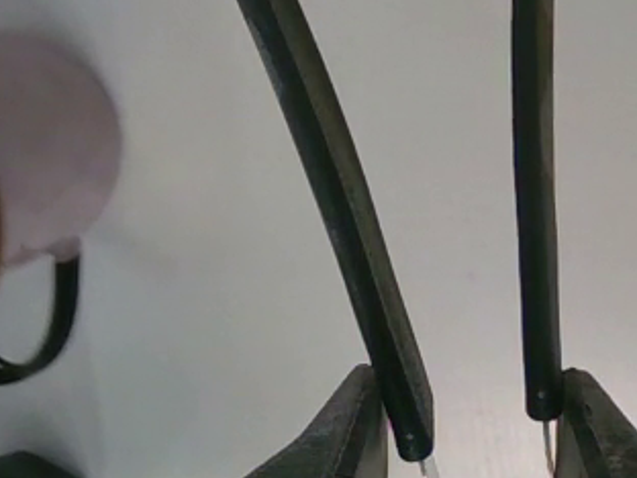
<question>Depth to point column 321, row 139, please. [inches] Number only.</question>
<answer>4.6</answer>
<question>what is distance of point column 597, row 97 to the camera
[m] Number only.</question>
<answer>0.292</answer>
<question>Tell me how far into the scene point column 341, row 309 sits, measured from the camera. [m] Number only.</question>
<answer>0.347</answer>
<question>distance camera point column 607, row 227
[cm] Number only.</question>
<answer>30.3</answer>
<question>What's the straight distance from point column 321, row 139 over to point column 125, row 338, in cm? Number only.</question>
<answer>28.2</answer>
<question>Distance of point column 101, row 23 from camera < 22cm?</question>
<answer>no</answer>
